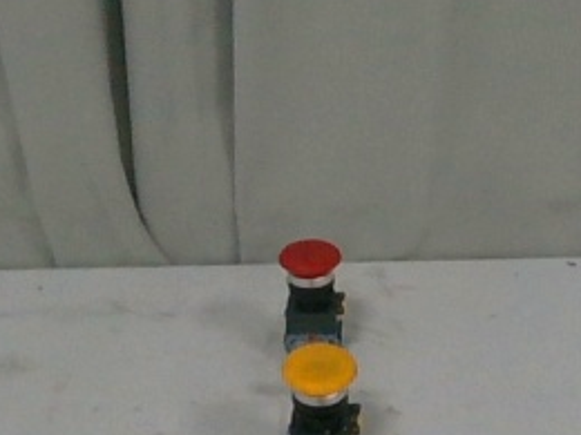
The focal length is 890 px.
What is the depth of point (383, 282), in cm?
65.0
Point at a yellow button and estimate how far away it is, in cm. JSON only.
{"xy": [320, 369], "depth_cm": 44.5}
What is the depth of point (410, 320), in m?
0.611
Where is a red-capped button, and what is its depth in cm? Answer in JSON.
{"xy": [309, 257], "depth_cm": 54.0}
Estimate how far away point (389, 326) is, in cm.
60.4
